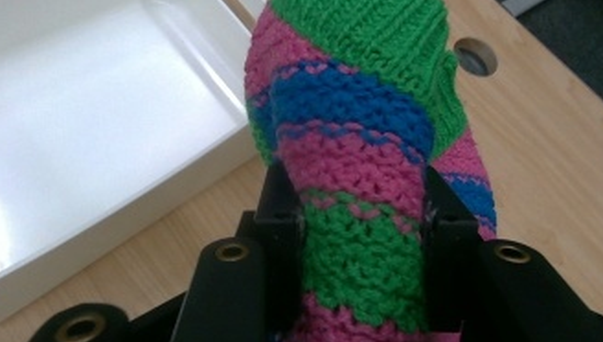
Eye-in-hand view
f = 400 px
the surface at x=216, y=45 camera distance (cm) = 34.6
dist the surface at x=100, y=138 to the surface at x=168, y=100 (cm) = 6.0
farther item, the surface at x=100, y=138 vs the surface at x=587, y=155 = surface at x=587, y=155
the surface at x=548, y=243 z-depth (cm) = 34.2
